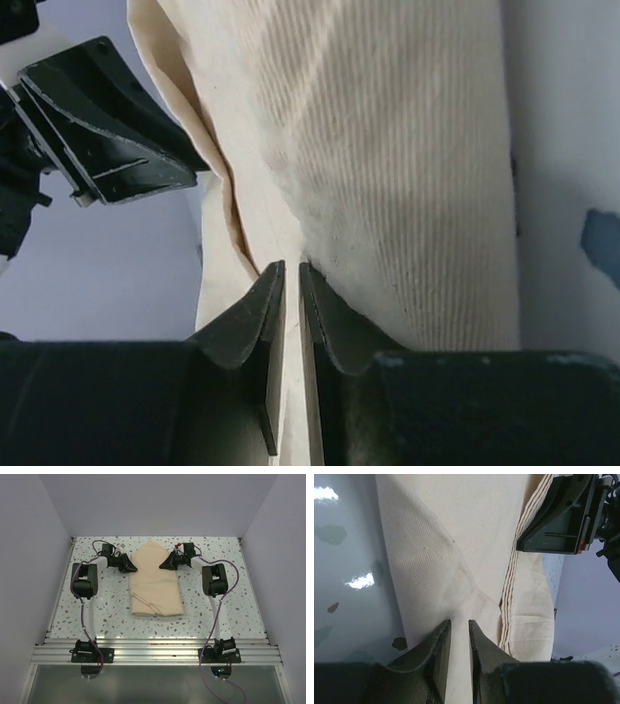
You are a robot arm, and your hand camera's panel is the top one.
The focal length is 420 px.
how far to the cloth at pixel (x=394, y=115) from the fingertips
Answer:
7.5 centimetres.
